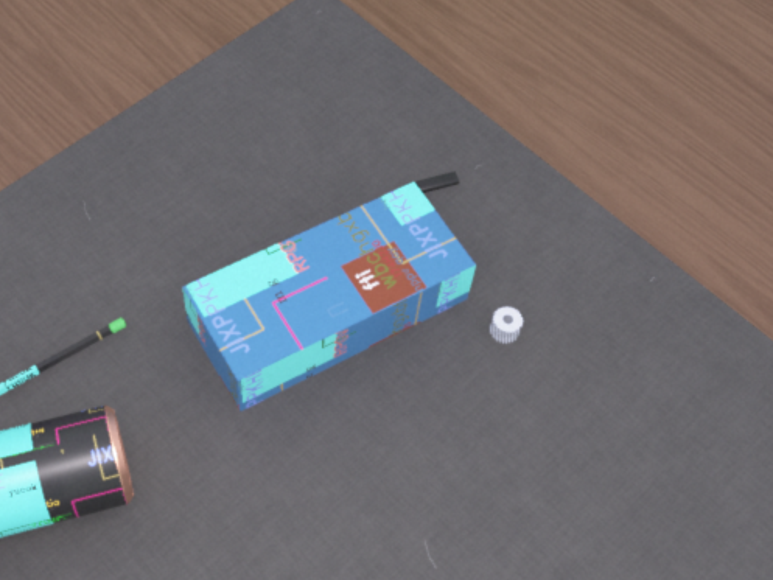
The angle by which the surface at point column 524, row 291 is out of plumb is 90 deg.
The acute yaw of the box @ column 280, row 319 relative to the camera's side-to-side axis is 31 deg.
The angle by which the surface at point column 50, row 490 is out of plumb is 45 deg.
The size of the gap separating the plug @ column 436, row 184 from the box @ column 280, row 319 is 2 centimeters.
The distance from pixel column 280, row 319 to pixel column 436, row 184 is 20 centimeters.
